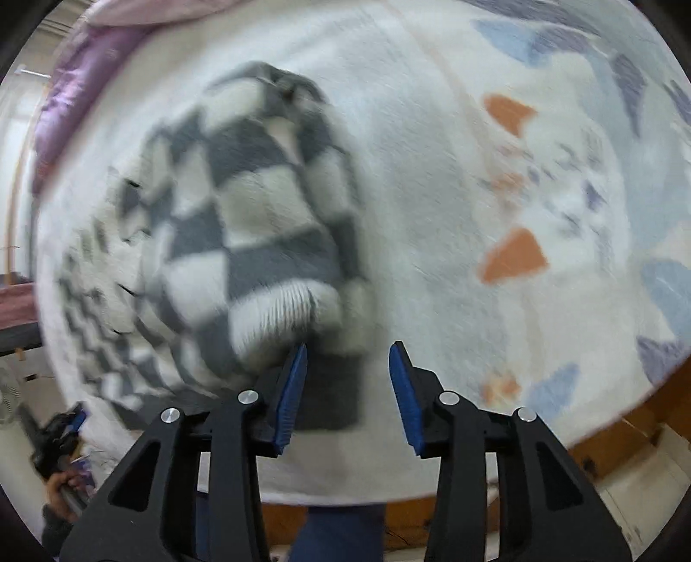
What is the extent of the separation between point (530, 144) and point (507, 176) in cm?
4.9

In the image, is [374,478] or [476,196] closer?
[476,196]

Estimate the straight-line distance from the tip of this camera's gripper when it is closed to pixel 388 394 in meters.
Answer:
0.13

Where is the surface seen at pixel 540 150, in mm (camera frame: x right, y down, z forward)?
(187, -125, 178)

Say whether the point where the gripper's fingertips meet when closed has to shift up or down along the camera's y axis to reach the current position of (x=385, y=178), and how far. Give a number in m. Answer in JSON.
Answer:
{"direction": "up", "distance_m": 0.126}

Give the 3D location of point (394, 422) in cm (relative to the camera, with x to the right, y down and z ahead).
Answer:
(4.8, 13.6, 22.9)

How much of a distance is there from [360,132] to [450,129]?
0.08 metres

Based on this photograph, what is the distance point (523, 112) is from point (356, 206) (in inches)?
7.90

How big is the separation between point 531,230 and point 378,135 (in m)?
0.16

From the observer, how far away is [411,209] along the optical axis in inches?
8.40

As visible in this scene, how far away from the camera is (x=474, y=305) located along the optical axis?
0.21 meters

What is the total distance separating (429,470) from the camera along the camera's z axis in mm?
226

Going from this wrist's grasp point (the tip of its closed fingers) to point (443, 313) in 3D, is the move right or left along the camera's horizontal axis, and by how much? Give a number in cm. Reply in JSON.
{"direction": "right", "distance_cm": 8.3}

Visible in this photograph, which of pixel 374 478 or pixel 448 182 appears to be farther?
pixel 374 478

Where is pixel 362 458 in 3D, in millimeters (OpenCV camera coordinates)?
(20, 188, 239)

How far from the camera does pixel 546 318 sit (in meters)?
0.19

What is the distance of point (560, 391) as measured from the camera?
19.2 cm

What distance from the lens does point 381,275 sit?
22.3 centimetres

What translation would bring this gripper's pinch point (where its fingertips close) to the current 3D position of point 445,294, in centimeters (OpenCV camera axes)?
(8.4, -2.6, 8.4)

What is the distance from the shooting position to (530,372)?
0.654 feet

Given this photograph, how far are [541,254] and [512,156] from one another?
0.09m

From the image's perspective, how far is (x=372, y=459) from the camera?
0.24 m

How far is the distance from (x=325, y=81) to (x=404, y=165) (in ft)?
0.43

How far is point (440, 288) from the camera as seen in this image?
0.21 meters
